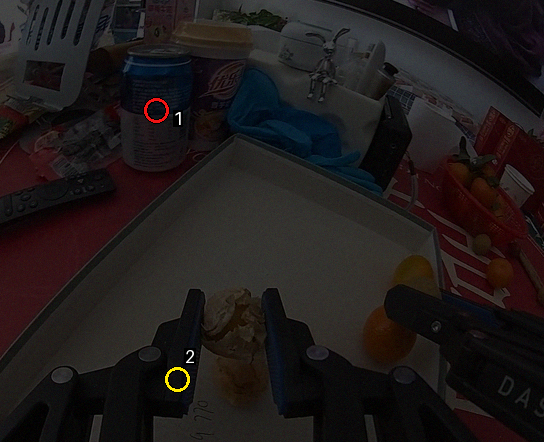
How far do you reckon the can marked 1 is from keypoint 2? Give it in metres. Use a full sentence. distance from the can marked 1 to keypoint 2 is roughly 0.205 m
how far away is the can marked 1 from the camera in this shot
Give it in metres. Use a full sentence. The can marked 1 has a depth from the camera of 0.209 m.
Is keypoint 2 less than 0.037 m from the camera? nope
